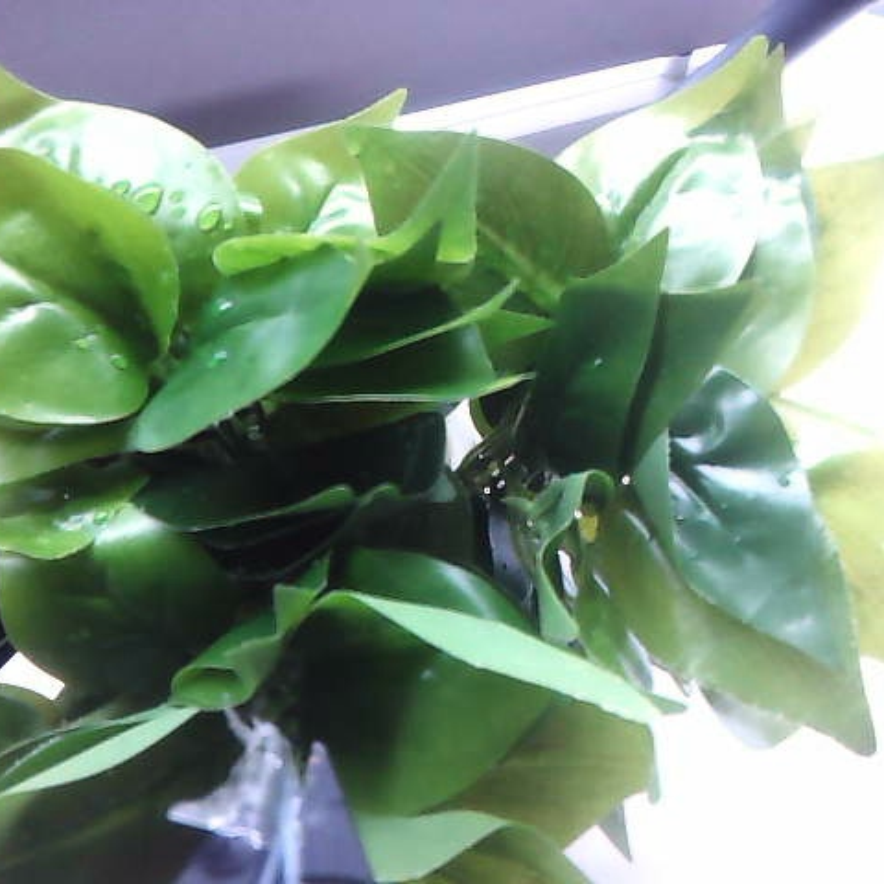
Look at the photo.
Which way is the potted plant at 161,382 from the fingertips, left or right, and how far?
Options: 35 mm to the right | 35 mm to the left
35 mm to the left
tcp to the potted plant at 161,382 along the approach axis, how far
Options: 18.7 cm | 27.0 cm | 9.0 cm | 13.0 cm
9.0 cm
